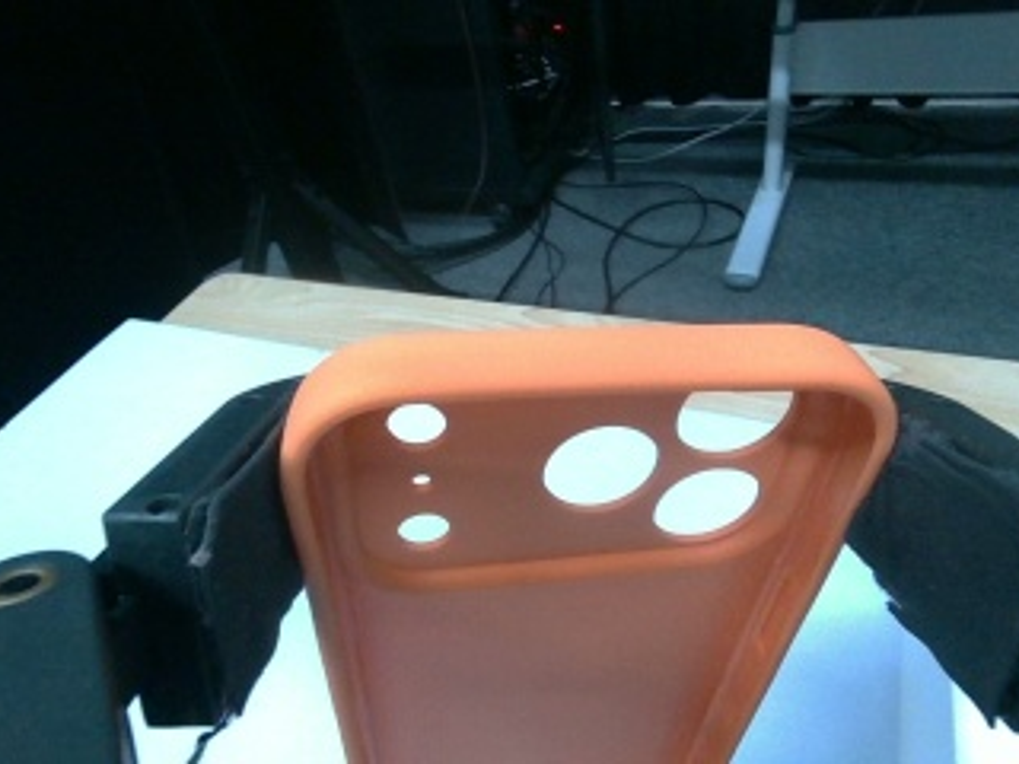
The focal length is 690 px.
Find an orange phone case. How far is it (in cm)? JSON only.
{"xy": [552, 635], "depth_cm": 10.0}
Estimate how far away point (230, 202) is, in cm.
147.2
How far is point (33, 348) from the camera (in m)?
1.13
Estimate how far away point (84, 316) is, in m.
1.20
